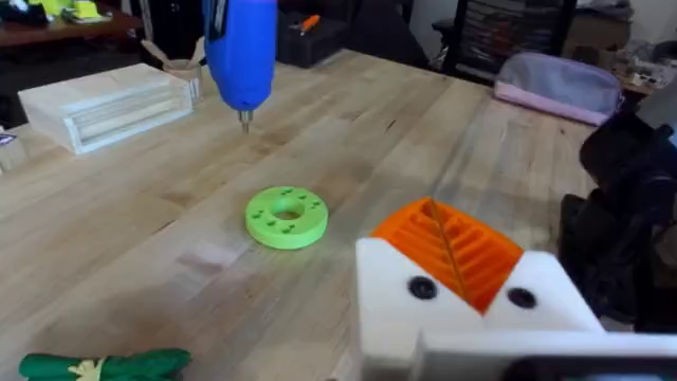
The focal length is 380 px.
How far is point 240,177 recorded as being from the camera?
1.638 feet

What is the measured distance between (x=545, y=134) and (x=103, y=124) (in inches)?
28.63

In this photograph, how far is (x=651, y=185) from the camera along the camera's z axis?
324mm

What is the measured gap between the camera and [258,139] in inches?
23.11

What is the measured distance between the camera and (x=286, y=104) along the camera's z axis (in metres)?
0.70

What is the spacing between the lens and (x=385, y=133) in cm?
64.5

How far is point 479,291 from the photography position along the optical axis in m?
0.12

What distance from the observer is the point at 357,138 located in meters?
0.62

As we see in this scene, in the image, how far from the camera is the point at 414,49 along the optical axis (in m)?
2.12

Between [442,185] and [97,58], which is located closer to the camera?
[442,185]

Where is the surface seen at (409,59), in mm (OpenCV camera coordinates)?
(401, -724, 2075)

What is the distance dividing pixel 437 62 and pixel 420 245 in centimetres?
206.2

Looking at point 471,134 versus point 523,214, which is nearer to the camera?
point 523,214

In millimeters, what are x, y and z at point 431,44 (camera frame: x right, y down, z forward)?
(612, -956, 2470)

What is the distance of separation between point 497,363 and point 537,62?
0.84 m

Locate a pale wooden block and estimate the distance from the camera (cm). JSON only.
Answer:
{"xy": [106, 106], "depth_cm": 53.2}

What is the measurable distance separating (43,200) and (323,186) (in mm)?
317

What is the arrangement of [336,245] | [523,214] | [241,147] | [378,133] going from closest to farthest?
[336,245], [523,214], [241,147], [378,133]
